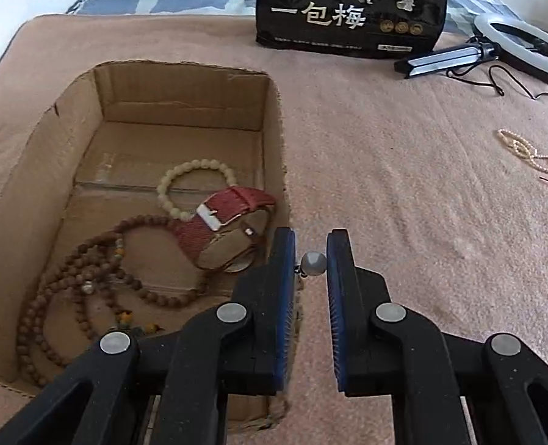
> Does the surface at (202, 301) appear deeper in the image than the surface at (479, 79)?
A) Yes B) No
B
> distance from camera to the surface at (351, 430)?
A) 72.6cm B) 37.4cm C) 19.3cm D) 10.0cm
C
> The surface at (342, 404) — depth?
A) 20.2cm B) 11.1cm
A
> At what distance from the camera does the surface at (3, 218) appear?
A) 11.4cm B) 6.8cm C) 18.9cm
C
> How far from the camera would you say the surface at (137, 317) is?
A) 32.4cm B) 21.7cm C) 48.3cm D) 14.6cm
B
